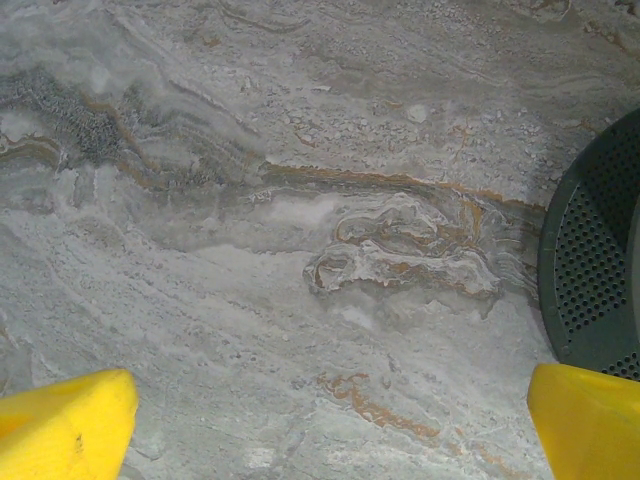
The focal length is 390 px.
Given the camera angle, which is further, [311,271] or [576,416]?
[311,271]

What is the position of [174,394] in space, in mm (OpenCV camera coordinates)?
(-82, 84, 214)

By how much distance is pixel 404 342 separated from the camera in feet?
0.696

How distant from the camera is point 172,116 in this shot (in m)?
0.217

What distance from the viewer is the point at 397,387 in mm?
212

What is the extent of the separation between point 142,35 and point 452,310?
23.0cm

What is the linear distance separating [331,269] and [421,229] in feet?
0.175

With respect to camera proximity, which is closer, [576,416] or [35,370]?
[576,416]

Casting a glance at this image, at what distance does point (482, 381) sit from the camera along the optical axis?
21.1 cm

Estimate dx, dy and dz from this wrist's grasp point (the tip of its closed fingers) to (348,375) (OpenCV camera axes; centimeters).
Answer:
(1.1, 3.8, 11.9)

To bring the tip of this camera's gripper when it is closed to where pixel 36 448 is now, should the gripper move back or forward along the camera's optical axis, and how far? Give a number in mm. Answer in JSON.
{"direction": "back", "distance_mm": 29}

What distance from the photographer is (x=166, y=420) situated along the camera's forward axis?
0.213 metres

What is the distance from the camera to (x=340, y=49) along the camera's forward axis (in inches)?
8.49

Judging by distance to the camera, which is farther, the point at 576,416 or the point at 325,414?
the point at 325,414

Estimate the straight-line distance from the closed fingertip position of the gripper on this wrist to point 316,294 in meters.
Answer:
0.121

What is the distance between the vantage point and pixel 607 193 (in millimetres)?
203

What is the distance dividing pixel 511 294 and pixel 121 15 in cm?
26.6

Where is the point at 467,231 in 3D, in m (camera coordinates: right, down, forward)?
(0.077, -0.005, 0.213)

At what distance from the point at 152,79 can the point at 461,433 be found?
25.8 cm

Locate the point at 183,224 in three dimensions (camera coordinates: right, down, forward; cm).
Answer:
(-7.8, -0.9, 21.5)

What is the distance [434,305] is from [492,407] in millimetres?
63

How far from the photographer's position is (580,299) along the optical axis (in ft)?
0.675

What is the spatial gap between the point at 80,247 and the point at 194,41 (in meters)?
0.131

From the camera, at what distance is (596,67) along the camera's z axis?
0.213 m

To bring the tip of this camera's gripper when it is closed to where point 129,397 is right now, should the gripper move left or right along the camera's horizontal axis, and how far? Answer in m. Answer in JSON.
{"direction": "left", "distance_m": 0.047}
